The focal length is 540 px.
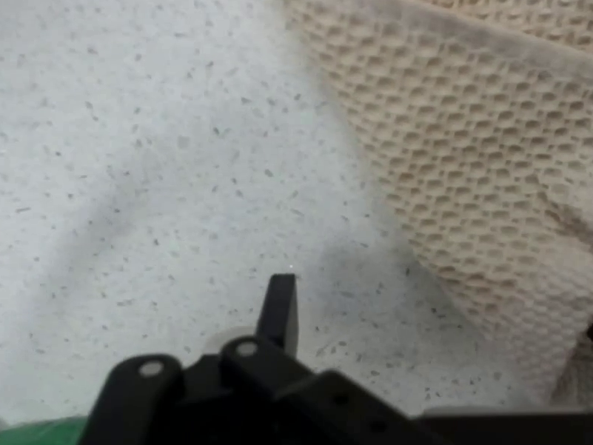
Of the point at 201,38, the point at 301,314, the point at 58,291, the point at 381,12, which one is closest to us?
the point at 381,12

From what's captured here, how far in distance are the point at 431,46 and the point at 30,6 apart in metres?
0.129

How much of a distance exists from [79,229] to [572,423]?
18.0 cm

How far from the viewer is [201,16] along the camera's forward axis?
166 mm

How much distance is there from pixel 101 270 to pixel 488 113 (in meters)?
0.154

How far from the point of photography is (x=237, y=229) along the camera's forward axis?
0.192 meters

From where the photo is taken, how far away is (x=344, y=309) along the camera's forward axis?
0.636 feet

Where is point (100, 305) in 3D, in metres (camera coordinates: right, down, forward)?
(-0.078, 0.033, 0.223)

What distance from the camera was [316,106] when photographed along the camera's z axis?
0.168m

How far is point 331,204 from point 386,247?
0.024m

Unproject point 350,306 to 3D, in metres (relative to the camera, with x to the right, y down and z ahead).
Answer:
(0.020, 0.030, 0.193)

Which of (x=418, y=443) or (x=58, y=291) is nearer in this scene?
(x=418, y=443)

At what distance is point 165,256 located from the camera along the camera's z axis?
0.205 metres

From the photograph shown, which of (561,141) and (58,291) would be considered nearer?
(561,141)

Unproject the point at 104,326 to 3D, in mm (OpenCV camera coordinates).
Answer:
(-78, 43, 227)

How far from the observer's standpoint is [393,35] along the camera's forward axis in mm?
130

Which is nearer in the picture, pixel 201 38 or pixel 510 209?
pixel 510 209

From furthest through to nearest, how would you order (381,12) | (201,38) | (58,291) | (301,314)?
(58,291) > (301,314) > (201,38) > (381,12)

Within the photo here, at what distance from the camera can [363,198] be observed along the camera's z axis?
17.5cm

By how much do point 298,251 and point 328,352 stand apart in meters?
0.043

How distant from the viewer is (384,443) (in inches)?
3.04

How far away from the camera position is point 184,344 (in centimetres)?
22.0
